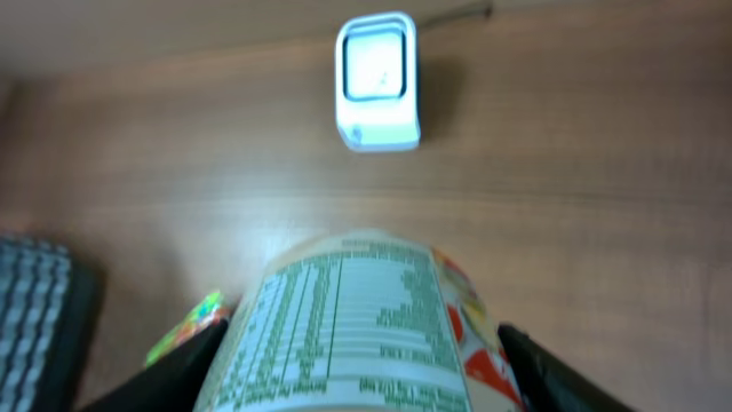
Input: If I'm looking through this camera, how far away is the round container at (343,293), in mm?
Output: 71 millimetres.
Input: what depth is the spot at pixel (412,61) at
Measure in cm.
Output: 38.9 centimetres.
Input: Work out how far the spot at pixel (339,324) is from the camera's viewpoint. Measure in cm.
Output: 6.4 centimetres.
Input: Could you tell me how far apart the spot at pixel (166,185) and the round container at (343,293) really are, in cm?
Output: 55.6 centimetres.
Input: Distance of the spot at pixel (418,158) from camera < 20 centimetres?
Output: No.
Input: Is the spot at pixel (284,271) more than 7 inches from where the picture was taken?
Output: No.
